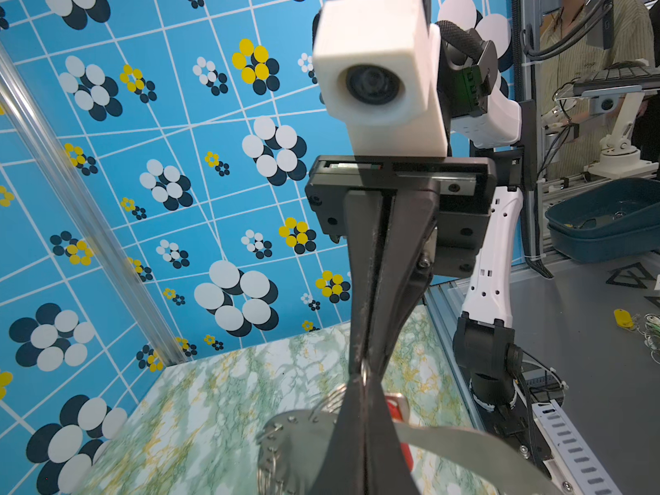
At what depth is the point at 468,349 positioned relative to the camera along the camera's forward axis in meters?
0.379

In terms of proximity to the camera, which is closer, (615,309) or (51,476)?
(615,309)

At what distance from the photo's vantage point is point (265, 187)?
65.6 centimetres

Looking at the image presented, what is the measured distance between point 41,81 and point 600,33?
99.0 cm

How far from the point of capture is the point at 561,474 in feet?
1.088

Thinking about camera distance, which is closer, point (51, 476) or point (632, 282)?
point (632, 282)

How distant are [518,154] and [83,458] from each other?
95.0cm

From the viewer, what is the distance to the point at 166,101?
597 mm

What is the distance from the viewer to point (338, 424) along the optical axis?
0.074 meters

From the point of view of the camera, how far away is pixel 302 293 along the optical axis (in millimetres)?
767

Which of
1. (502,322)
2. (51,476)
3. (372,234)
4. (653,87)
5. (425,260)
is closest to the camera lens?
(372,234)

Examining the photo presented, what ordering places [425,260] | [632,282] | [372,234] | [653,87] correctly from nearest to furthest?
[372,234]
[425,260]
[653,87]
[632,282]

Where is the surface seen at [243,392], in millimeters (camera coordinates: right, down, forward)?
(-180, 288, 639)

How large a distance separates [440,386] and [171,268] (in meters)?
0.680

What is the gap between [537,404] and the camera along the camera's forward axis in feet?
1.321

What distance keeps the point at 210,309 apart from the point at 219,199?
29.9 centimetres

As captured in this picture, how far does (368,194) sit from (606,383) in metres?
0.527

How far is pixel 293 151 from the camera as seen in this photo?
0.618 m

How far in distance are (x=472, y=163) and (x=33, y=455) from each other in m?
0.815

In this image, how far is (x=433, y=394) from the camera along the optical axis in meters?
0.481

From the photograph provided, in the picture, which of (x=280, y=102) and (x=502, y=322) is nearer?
(x=502, y=322)

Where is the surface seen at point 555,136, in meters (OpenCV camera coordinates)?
(0.501, -0.230, 0.544)

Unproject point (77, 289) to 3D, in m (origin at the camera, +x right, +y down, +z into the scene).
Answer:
(-0.533, 0.081, 0.668)
